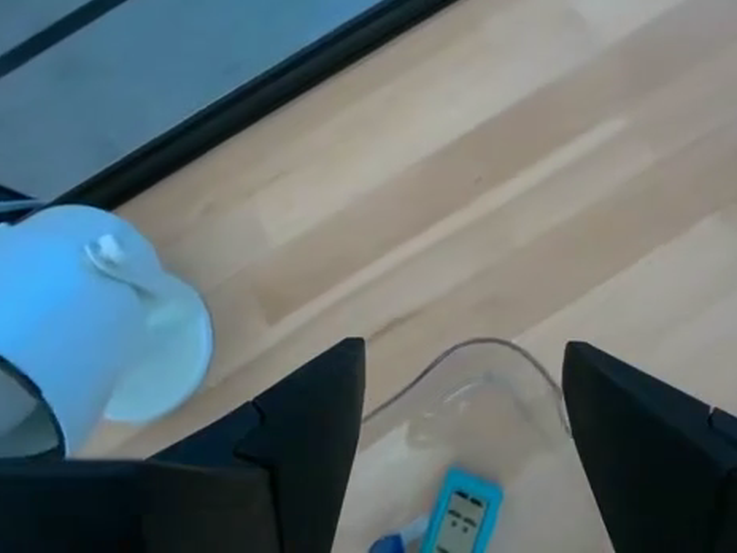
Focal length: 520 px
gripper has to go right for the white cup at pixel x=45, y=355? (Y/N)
N.
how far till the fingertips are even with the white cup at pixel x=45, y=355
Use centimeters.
8.0 centimeters.
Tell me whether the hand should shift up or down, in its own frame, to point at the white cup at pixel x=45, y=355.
Down.
